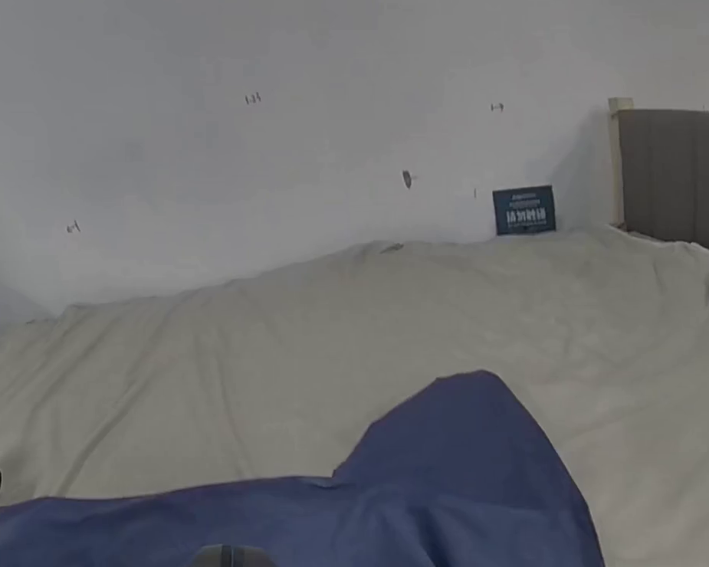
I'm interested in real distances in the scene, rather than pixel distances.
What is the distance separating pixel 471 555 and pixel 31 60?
4.956 feet

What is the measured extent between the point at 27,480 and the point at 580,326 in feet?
2.499

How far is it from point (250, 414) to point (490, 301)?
16.99 inches

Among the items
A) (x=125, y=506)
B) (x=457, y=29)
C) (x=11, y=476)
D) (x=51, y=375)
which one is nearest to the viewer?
(x=125, y=506)

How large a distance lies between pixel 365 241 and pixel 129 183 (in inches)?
26.59

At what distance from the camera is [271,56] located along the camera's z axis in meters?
1.019

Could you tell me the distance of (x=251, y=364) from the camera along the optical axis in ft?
2.014

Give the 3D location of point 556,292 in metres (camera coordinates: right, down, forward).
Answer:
(0.341, 0.004, 0.702)

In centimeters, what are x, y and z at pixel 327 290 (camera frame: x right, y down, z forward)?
(-5.3, 1.4, 87.2)

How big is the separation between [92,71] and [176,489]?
1.163 m

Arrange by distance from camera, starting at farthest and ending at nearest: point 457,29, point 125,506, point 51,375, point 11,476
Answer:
point 457,29 → point 51,375 → point 11,476 → point 125,506

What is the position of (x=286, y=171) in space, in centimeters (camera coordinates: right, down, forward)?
(-16.5, -29.3, 110.7)

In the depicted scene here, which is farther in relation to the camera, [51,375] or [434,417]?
[51,375]

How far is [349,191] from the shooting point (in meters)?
1.127

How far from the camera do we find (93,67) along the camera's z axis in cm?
98.8

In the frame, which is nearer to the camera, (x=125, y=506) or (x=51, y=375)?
(x=125, y=506)

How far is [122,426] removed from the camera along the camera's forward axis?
0.483 metres

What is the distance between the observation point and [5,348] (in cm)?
88.7

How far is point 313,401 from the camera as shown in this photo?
0.502 meters

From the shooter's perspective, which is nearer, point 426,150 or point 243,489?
point 243,489

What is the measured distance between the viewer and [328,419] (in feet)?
1.526

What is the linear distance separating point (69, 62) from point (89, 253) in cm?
59.4

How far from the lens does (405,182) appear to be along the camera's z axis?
3.687 feet
